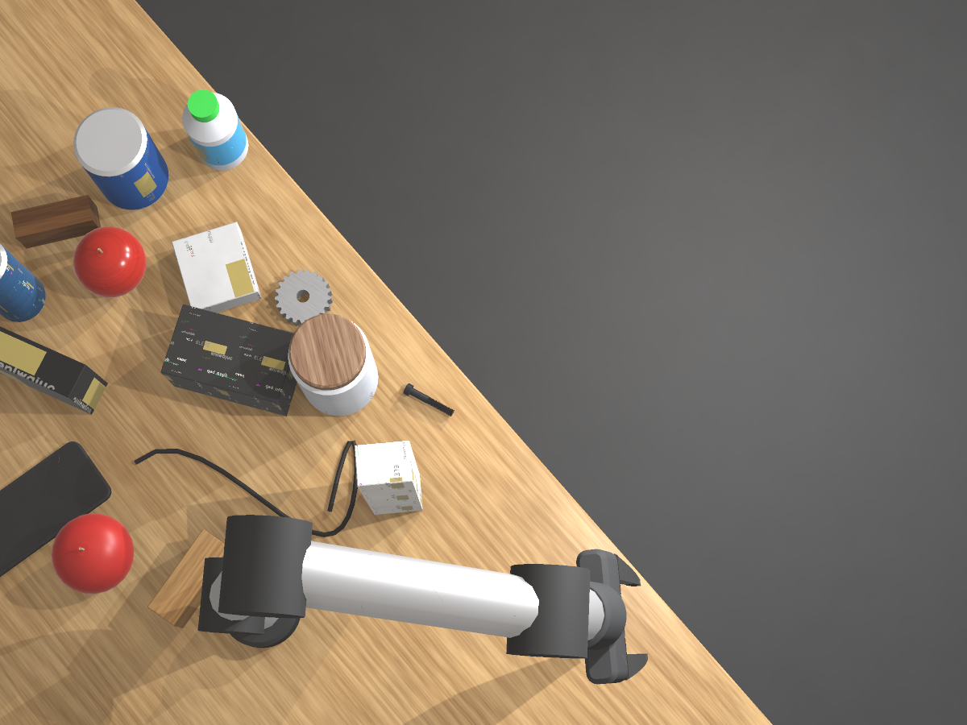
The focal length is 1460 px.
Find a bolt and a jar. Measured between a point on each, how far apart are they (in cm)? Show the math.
Bolt: at (427, 399), depth ≈ 150.6 cm
Jar: at (333, 364), depth ≈ 139.2 cm
Gap across the image ≈ 9.3 cm
Depth gap = 150.6 - 139.2 = 11.4 cm
Total distance = √(gap across the image² + depth gap²) = √(9.3² + 11.4²) = 14.7 cm
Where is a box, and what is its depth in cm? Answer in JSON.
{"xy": [388, 477], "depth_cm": 129.7}
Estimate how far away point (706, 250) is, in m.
2.317
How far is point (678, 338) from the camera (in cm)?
228.5
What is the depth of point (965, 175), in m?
2.344
